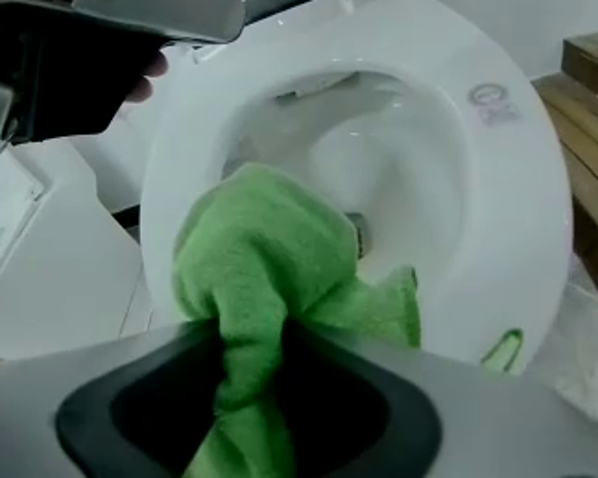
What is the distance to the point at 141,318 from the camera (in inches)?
28.05

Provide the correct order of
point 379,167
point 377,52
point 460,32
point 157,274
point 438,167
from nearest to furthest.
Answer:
point 157,274, point 460,32, point 377,52, point 438,167, point 379,167

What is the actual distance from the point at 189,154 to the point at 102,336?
0.653 meters

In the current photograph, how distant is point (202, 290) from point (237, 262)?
0.017 m

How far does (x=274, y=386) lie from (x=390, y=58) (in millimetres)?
308

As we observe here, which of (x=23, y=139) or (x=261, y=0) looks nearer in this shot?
(x=23, y=139)

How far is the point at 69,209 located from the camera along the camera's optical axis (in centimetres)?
54.1

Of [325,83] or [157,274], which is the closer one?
[157,274]

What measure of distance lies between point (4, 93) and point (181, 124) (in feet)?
0.788

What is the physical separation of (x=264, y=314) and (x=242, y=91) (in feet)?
0.979

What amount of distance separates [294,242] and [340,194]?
0.388 m

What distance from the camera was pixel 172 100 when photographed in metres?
0.314

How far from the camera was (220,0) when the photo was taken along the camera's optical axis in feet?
0.285

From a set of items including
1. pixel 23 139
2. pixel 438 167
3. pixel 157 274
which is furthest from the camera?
pixel 438 167

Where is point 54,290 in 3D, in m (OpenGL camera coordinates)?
(-0.544, -0.143, -0.491)

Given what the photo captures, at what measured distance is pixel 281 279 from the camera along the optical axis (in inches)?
4.11

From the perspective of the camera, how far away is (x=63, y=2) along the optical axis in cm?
5.0

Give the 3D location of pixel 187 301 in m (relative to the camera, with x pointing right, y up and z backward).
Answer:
(-0.043, -0.026, -0.104)

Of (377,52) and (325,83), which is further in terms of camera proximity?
(325,83)

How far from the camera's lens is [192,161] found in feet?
0.813

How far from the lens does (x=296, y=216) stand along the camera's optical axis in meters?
0.105

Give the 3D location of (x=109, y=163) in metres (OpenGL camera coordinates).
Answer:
(-0.592, 0.224, -0.722)

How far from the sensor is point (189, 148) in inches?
10.19
